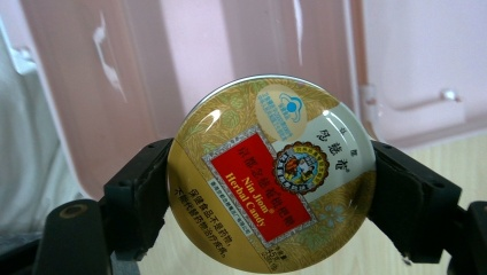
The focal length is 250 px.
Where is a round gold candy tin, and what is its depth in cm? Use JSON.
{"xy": [271, 174], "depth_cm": 6.8}
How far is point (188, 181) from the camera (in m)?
0.071
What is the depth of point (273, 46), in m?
0.246
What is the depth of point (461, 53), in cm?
17.3
